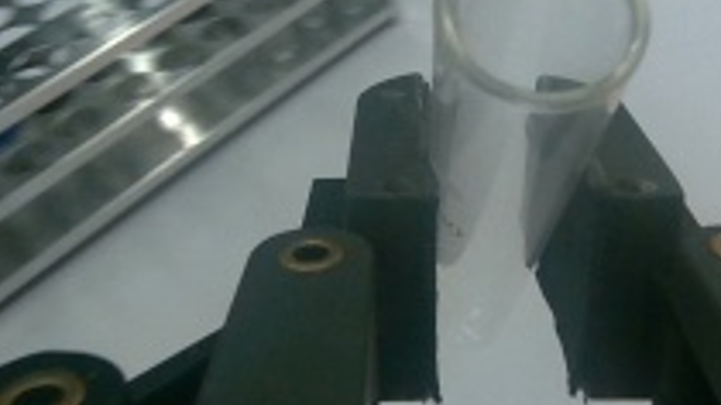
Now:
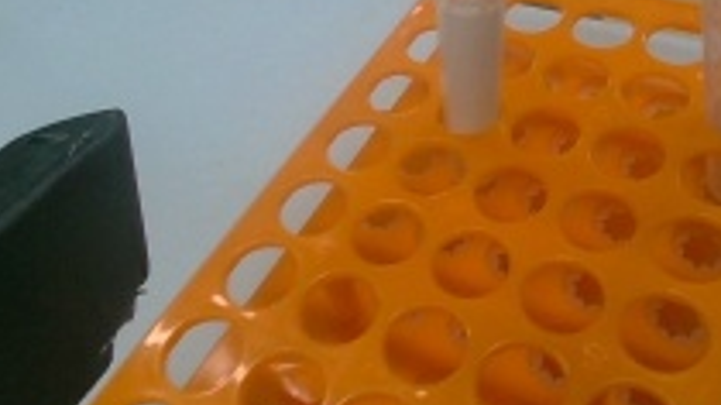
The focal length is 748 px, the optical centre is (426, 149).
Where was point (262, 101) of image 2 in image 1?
out of view
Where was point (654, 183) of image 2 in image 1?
out of view
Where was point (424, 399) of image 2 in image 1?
out of view
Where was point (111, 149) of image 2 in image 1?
on the gripper
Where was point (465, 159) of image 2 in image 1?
out of view
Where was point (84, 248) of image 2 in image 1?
on the gripper
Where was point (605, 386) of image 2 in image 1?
out of view
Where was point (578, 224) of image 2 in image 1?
out of view
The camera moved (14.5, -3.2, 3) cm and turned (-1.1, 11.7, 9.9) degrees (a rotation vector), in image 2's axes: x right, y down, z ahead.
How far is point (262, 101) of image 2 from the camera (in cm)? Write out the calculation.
Same point in image 1: out of view, so can't triangulate
Estimated depth ≈ 29.6 cm
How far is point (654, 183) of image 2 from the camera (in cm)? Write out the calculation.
Same point in image 1: out of view, so can't triangulate
Estimated depth ≈ 18.3 cm
